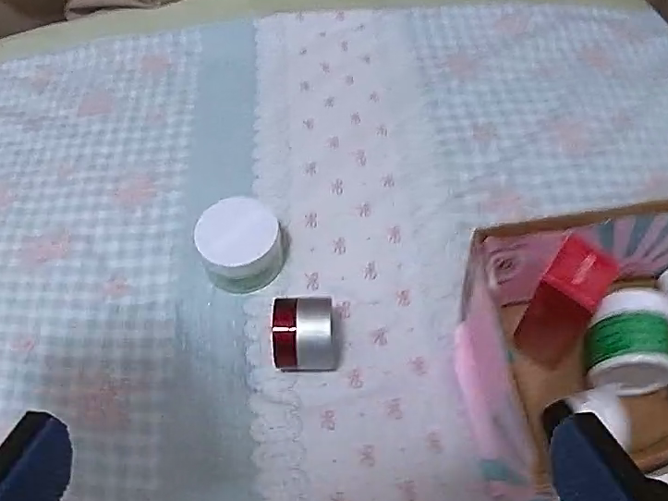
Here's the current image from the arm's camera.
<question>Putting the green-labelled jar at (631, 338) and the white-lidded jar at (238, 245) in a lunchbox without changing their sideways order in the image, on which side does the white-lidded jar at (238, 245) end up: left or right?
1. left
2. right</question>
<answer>1. left</answer>
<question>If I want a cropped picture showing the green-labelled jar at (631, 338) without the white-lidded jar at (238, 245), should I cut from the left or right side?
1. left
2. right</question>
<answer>1. left</answer>
